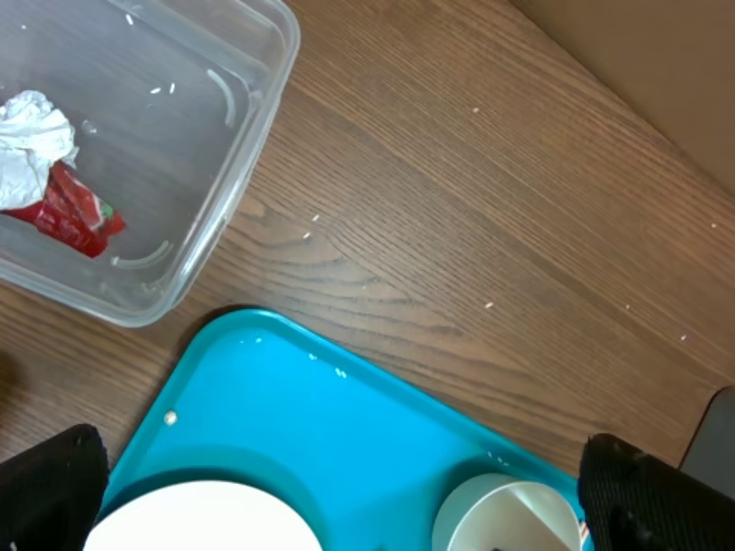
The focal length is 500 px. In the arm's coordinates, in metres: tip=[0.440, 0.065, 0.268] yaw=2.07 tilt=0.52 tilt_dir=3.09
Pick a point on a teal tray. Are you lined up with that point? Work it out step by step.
Teal tray: at (303, 426)
Spot straight below the gripper: (233, 317)
Error right in the picture ≈ 0.052 m
Error up in the picture ≈ -0.083 m
Picture right, in the arm's axes = (cos(yaw), sin(yaw)) = (cos(2.07), sin(2.07)) = (-0.479, 0.878)
Picture up, in the arm's axes = (-sin(yaw), cos(yaw)) = (-0.878, -0.479)
Move = error right * picture right + error up * picture up = 0.052 * (-0.479, 0.878) + (-0.083) * (-0.878, -0.479) = (0.048, 0.085) m
New position = tip + move = (0.440, 0.065) + (0.048, 0.085) = (0.488, 0.150) m
Distance to move = sqrt(0.048^2 + 0.085^2) = 0.098 m
Lined up (within 0.02 m)? 0.098 >= 0.02, so no
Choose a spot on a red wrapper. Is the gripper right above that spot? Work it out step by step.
Red wrapper: at (72, 216)
Spot straight below the gripper: (233, 317)
Error right in the picture ≈ -0.098 m
Error up in the picture ≈ 0.065 m
Picture right, in the arm's axes = (cos(yaw), sin(yaw)) = (cos(2.07), sin(2.07)) = (-0.479, 0.878)
Picture up, in the arm's axes = (-sin(yaw), cos(yaw)) = (-0.878, -0.479)
Move = error right * picture right + error up * picture up = -0.098 * (-0.479, 0.878) + 0.065 * (-0.878, -0.479) = (-0.010, -0.117) m
New position = tip + move = (0.440, 0.065) + (-0.010, -0.117) = (0.430, -0.052) m
Distance to move = sqrt((-0.010)^2 + (-0.117)^2) = 0.117 m
Lined up (within 0.02 m)? 0.117 >= 0.02, so no
